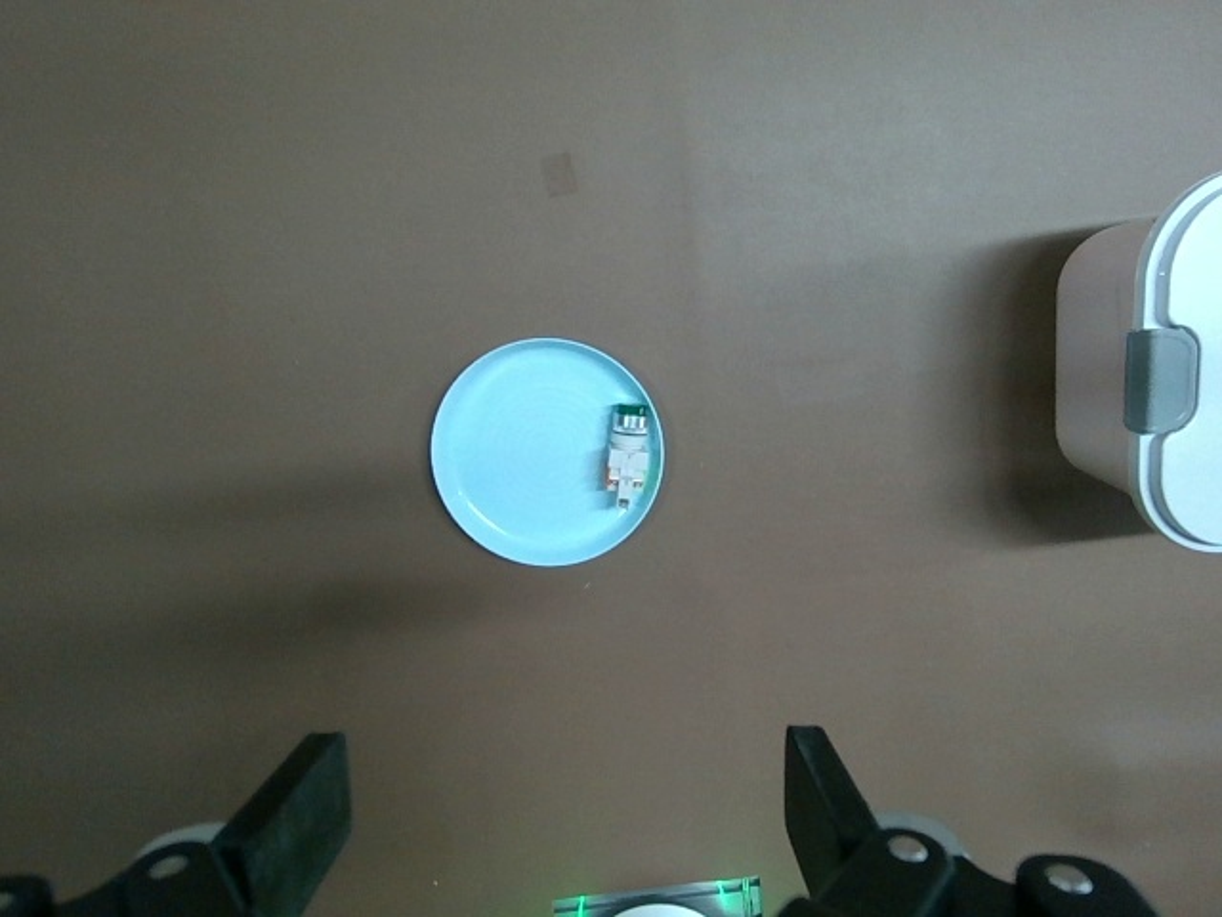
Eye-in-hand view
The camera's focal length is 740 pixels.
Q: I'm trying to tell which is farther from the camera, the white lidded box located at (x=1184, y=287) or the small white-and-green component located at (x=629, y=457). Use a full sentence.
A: Looking at the white lidded box located at (x=1184, y=287) and the small white-and-green component located at (x=629, y=457), the one further back is the small white-and-green component.
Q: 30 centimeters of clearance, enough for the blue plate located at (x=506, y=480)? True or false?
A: true
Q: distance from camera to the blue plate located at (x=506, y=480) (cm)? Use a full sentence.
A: In this image, the depth of the blue plate located at (x=506, y=480) is roughly 60.1 centimeters.
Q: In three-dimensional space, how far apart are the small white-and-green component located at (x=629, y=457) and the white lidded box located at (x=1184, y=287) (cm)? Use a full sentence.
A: The actual distance between the small white-and-green component located at (x=629, y=457) and the white lidded box located at (x=1184, y=287) is close to 37.0 centimeters.
